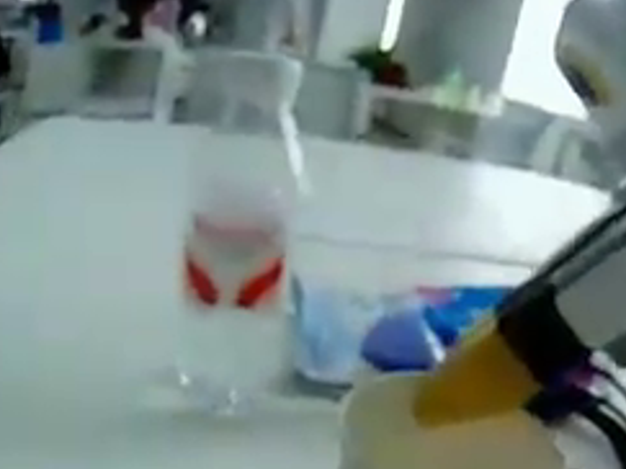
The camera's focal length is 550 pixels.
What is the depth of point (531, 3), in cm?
404.8
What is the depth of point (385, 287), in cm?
47.0
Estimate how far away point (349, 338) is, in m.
0.35
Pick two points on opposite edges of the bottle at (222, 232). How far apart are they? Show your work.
True size ~ 4.5 cm
Opposite edges: (187, 229), (287, 239)
Size in the image = sqrt((287 - 187)**2 + (239 - 229)**2) = 100 px
